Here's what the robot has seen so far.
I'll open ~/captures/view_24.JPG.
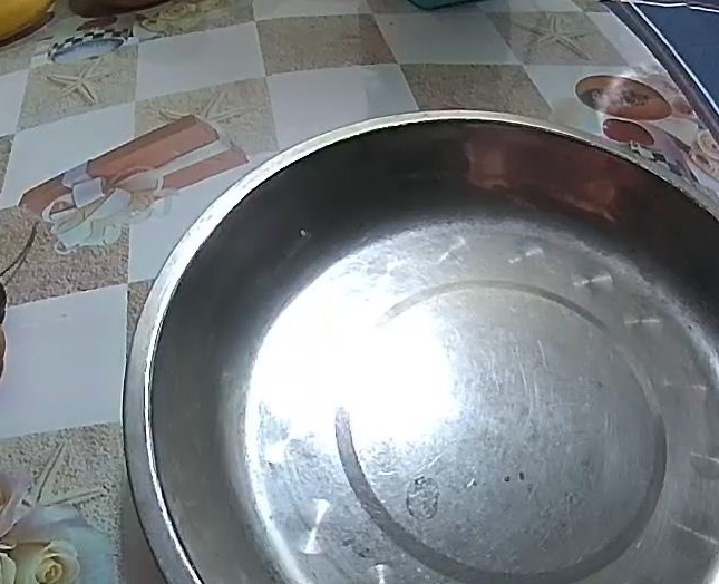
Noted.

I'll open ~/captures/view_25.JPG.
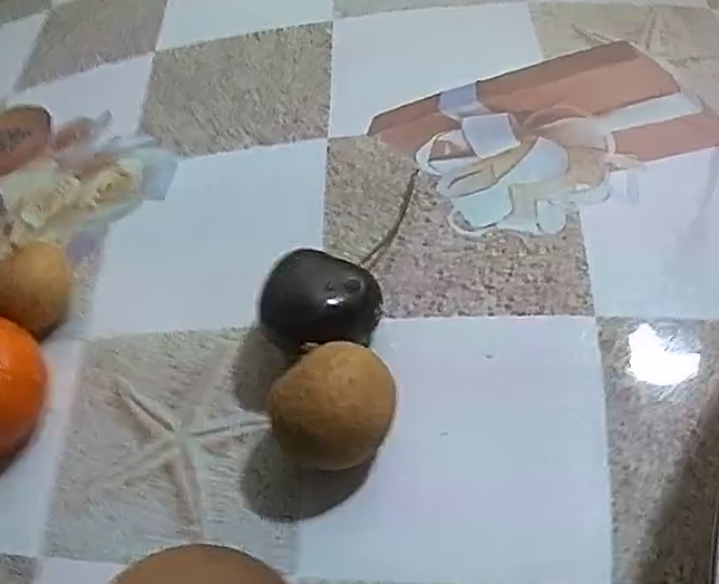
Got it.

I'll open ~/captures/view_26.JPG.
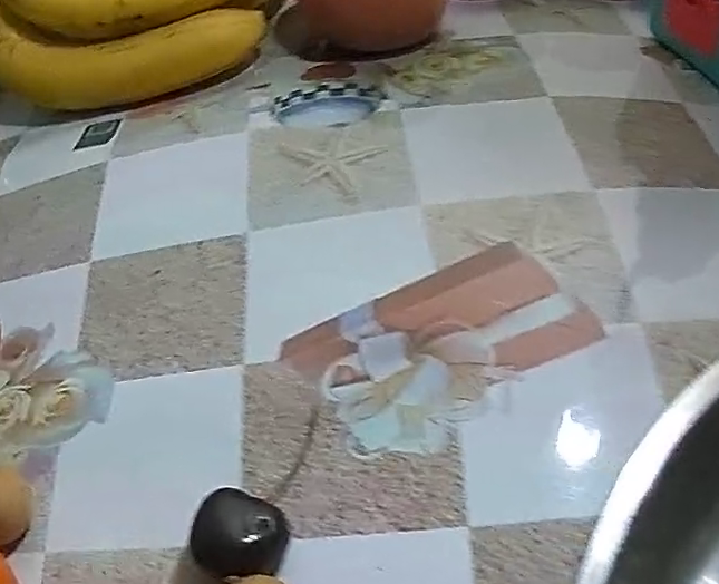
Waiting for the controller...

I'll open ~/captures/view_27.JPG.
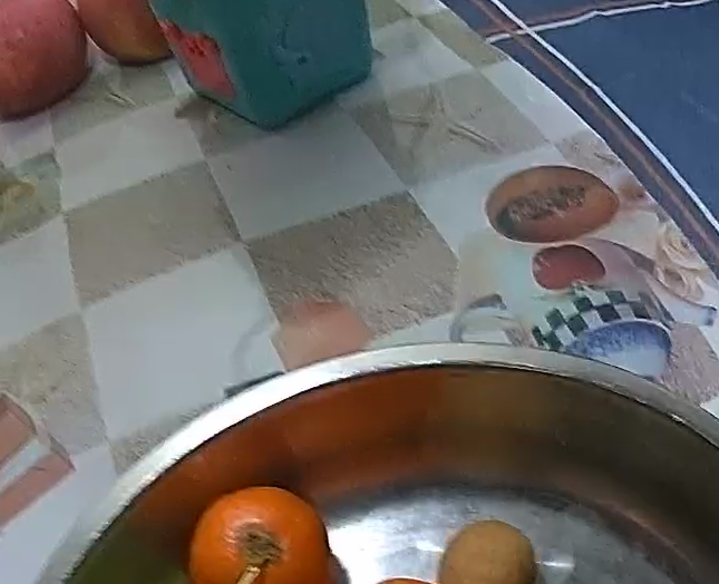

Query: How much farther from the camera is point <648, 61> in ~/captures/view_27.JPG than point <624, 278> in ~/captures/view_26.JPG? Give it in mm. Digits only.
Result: 89
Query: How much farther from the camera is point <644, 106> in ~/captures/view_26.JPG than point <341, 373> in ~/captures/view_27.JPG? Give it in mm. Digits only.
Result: 105
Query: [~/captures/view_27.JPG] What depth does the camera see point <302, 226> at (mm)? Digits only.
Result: 259
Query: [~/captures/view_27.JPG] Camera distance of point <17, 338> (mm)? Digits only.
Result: 243
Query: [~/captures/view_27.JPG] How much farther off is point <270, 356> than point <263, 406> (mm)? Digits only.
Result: 46
